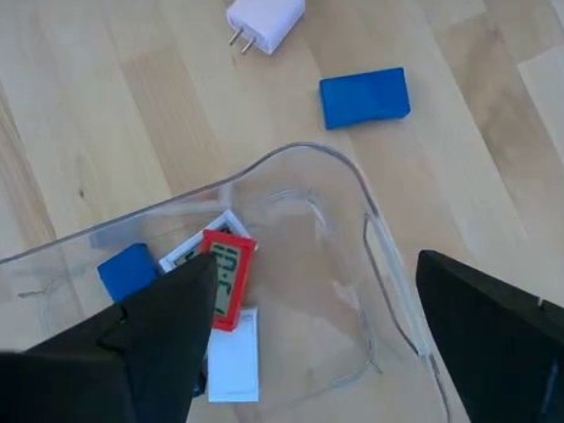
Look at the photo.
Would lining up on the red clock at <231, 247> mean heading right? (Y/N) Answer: N
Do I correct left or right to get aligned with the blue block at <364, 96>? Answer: Right
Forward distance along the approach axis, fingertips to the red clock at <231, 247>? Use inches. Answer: Roughly 5.5 in
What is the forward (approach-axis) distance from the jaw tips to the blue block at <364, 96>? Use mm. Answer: Roughly 203 mm
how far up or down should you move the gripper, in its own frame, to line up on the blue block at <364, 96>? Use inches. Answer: Up by 1.1 in
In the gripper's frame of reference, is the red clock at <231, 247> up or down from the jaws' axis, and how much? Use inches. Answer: Down by 2.5 in
